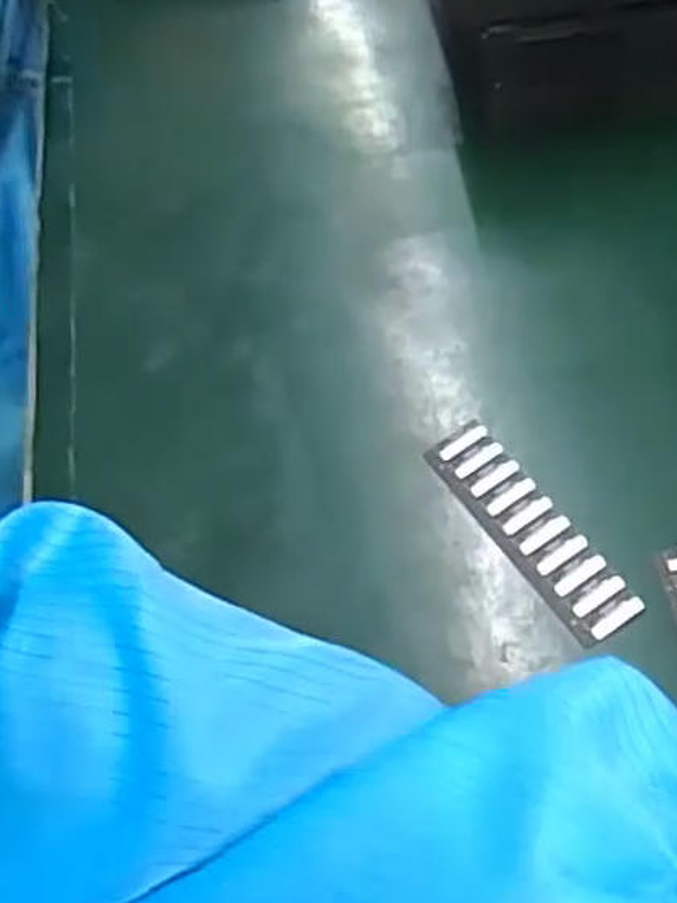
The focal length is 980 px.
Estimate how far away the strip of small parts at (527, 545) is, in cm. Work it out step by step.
Edges: (449, 434), (619, 633)
Physical size ≈ 9.3 cm
Size in the image = √((619 - 449)² + (633 - 434)²) = 262 px
Distance from the camera = focal length · physical size / size in the image = 980 · 9.3 / 262 = 34.8 cm
